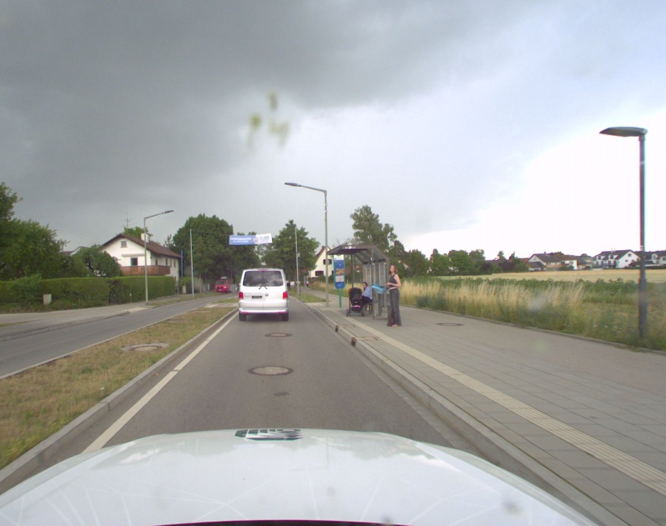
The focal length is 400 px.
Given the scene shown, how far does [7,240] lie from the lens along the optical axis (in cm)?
1206

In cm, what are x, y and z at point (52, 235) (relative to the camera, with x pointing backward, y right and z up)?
(-2615, -2043, 199)

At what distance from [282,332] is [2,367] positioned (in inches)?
271

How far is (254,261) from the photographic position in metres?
70.2

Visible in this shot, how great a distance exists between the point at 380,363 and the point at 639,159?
6.38 metres

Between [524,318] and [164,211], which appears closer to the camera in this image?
[524,318]

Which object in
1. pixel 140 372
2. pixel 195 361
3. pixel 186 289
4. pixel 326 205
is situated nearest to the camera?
pixel 140 372

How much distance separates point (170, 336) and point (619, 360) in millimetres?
9270

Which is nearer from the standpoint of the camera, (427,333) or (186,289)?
(427,333)

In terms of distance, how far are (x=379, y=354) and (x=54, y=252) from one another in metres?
30.7

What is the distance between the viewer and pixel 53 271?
26.3 metres

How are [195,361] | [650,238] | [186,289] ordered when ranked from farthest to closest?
[186,289], [650,238], [195,361]

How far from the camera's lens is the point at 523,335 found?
409 inches

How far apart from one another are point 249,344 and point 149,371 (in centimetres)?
347

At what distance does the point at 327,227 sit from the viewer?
21068 millimetres

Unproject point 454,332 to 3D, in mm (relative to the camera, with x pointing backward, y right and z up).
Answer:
(-10848, 2962, -1751)

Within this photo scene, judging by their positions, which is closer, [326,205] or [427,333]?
[427,333]

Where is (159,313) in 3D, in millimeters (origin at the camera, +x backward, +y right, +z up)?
(-20058, -9288, -2653)

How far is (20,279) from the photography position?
85.6ft

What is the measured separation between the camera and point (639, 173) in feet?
29.3

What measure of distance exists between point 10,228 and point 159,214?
1501 centimetres

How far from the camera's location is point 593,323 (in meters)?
10.3

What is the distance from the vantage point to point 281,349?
344 inches
